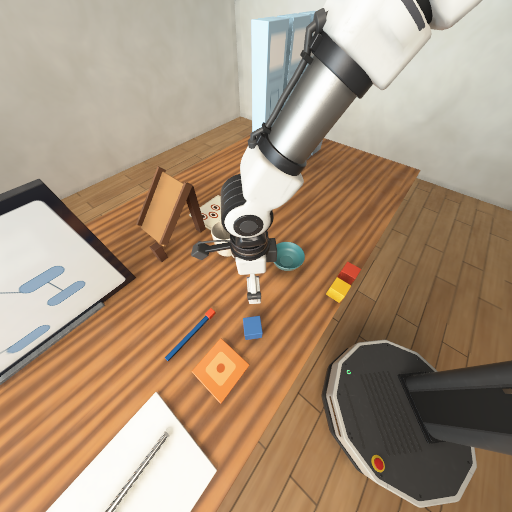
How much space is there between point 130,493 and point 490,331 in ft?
6.538

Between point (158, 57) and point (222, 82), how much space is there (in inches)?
36.88

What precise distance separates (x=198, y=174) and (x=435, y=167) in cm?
251.9

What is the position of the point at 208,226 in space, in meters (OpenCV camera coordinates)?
(-0.199, -0.124, 0.837)

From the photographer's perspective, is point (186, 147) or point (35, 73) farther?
point (186, 147)

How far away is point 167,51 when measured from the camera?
2.097m

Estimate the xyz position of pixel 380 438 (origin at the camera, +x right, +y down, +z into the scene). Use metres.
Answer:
(0.503, 0.737, 0.807)

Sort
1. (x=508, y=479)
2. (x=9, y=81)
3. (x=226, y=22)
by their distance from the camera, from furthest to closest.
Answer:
(x=226, y=22), (x=9, y=81), (x=508, y=479)

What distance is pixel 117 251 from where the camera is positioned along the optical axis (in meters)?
0.769

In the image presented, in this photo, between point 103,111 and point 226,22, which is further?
point 226,22

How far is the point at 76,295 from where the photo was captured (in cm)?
56.4

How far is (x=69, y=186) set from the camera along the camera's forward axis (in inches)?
80.54

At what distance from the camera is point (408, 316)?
135.6 cm

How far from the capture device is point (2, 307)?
0.446 metres

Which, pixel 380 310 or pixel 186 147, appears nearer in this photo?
pixel 380 310

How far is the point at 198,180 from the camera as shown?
103.9 centimetres

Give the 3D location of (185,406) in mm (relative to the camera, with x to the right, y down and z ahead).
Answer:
(-174, 371, 493)

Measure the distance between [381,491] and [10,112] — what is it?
3326 millimetres

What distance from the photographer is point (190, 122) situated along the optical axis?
8.822ft

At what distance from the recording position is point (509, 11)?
4.498 ft

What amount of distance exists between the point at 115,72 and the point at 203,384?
8.956 feet

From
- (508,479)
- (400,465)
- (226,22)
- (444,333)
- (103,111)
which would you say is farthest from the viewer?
(226,22)

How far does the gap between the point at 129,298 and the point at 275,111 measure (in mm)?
695
